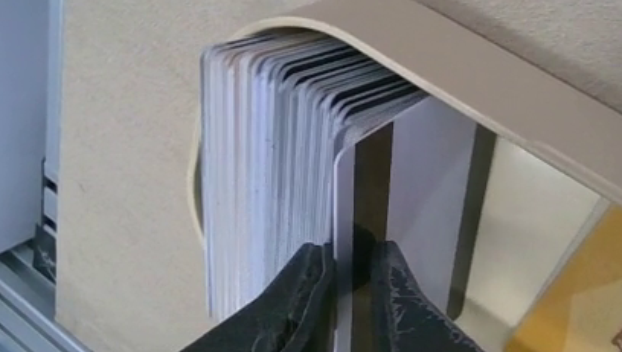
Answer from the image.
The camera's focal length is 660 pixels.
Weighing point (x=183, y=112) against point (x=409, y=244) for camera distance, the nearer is point (x=409, y=244).
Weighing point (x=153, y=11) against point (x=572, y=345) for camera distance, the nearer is point (x=572, y=345).
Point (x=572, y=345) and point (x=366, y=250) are 8.5 cm apart.
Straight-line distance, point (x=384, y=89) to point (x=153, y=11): 12.6 cm.
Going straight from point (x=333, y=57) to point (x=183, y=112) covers 11.5 cm.
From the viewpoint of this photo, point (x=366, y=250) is 14.6 cm away.
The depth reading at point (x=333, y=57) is 15.2 cm.
